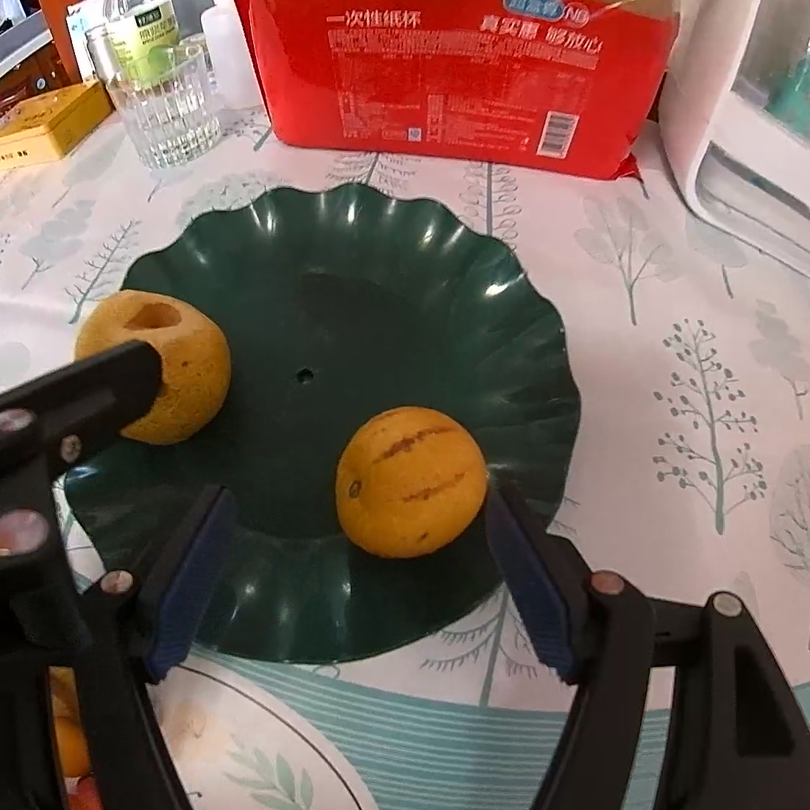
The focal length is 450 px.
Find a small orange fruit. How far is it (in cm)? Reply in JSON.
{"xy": [410, 479], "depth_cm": 13.5}
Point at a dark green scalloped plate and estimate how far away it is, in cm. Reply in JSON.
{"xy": [352, 303], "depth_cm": 22.7}
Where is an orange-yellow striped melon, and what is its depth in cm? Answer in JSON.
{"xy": [193, 346], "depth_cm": 16.6}
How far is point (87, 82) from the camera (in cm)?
36.9
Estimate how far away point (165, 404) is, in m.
0.157
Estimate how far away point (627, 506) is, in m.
0.175
